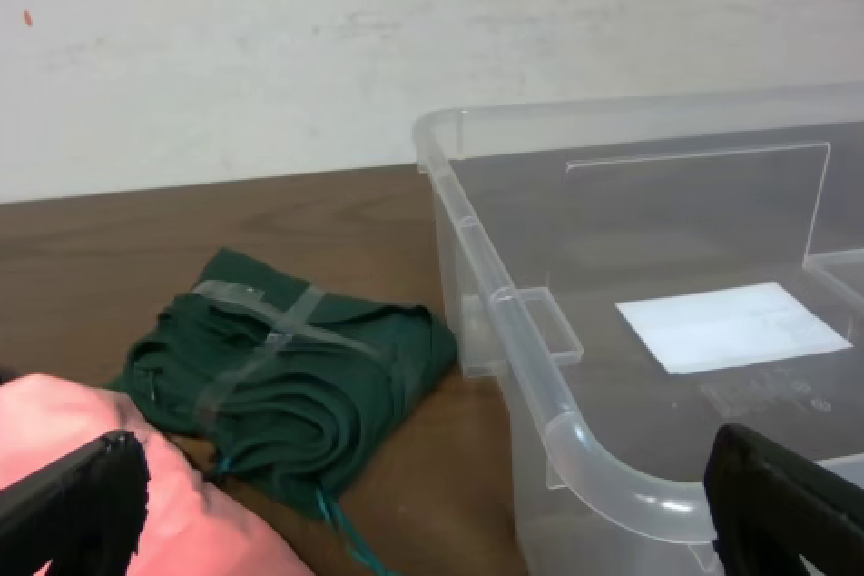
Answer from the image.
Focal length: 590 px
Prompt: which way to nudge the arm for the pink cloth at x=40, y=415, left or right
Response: left

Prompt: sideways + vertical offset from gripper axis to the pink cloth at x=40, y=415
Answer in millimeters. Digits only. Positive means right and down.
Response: -158, 99

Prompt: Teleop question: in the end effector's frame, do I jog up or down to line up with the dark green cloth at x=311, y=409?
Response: down

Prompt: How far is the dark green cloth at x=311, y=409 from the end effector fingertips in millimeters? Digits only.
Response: 174

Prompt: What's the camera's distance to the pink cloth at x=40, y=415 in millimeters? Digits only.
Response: 247

